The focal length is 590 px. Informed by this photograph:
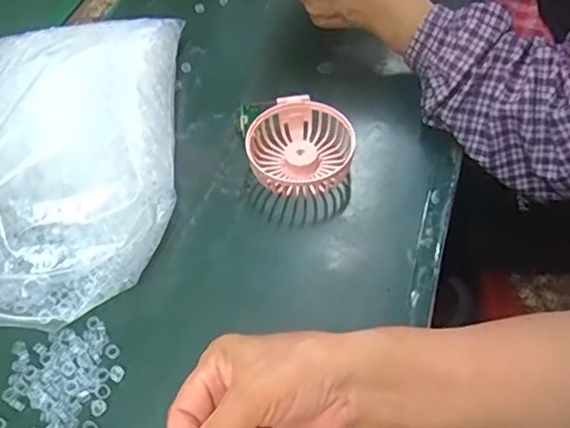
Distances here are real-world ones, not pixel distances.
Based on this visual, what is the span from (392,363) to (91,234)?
0.846 ft

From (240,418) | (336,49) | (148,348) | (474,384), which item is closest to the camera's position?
(240,418)

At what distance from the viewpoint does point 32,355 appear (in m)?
0.410

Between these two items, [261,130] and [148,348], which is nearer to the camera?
[148,348]

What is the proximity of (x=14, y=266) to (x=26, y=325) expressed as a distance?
0.044 m

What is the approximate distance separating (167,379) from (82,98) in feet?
0.789

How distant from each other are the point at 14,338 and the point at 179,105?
0.840 feet

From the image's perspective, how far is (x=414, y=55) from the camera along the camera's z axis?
1.723 feet

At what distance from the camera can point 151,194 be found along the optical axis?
0.467m

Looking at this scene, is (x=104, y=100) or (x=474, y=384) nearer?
(x=474, y=384)

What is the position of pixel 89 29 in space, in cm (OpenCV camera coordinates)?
(-17.7, -16.7, 52.5)

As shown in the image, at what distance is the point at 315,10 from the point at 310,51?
0.177ft

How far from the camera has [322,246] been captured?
0.457 metres

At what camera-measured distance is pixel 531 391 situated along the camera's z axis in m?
0.332

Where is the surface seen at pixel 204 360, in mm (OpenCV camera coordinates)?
(-44, 81, 324)

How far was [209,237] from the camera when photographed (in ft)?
1.519

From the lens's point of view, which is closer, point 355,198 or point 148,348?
point 148,348

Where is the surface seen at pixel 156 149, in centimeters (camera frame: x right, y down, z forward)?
(-10.5, -5.2, 47.7)

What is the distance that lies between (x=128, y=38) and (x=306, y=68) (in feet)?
0.578

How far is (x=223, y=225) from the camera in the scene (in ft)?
1.546

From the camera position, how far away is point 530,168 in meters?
0.506

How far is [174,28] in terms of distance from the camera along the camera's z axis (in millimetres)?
581

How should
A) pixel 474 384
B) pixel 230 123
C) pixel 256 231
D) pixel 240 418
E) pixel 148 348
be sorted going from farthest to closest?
pixel 230 123
pixel 256 231
pixel 148 348
pixel 474 384
pixel 240 418
